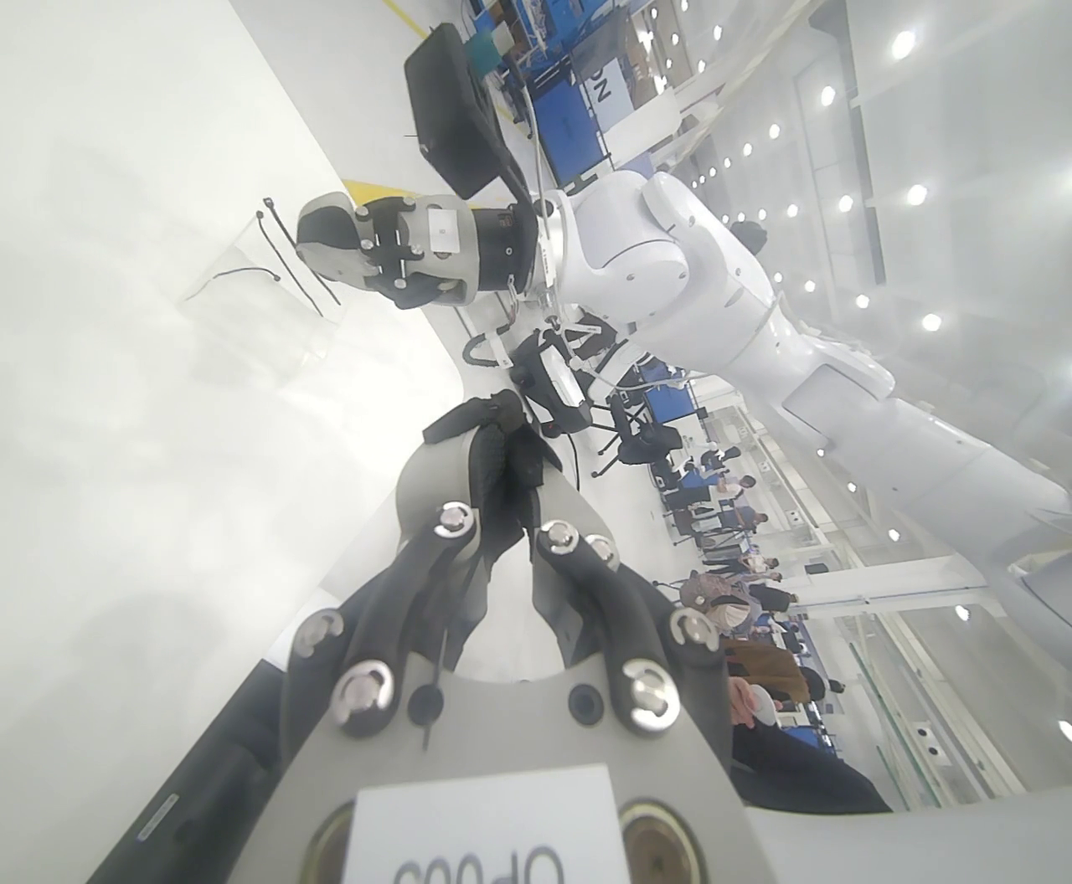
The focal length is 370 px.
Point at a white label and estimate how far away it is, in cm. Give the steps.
Pixel: (545, 827)
Edge pixels: (353, 824), (618, 824)
Apparent size = 618 - 353 = 265 px
Actual size ≈ 3.3 cm
Depth = focal length × actual size / apparent size = 370 × 3.3 / 265 = 4.6 cm
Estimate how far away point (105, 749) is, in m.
0.177
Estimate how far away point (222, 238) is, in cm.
31.4
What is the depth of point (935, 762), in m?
3.837
